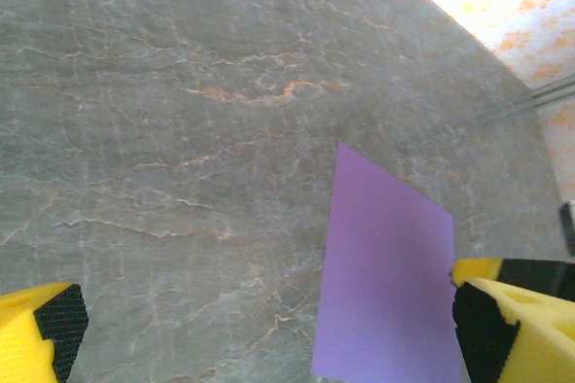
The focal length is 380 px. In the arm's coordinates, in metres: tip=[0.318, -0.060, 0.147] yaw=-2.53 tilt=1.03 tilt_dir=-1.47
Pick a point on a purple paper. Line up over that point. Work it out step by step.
Purple paper: pixel (386, 337)
Spot straight below the gripper: (98, 308)
Error right in the picture ≈ 0.233 m
Error up in the picture ≈ -0.022 m
Picture right, in the arm's axes = (cos(yaw), sin(yaw)) = (cos(-2.53), sin(-2.53)) = (-0.819, -0.574)
Picture up, in the arm's axes = (-sin(yaw), cos(yaw)) = (0.574, -0.819)
Move = error right × picture right + error up × picture up = 0.233 × (-0.819, -0.574) + (-0.022) × (0.574, -0.819) = (-0.203, -0.116) m
Goal = tip + move = (0.318, -0.060) + (-0.203, -0.116) = (0.115, -0.176) m
Distance to move = √((-0.203)² + (-0.116)²) = 0.234 m
Lined up before moving (within 0.02 m)? 0.234 ≥ 0.02, so no
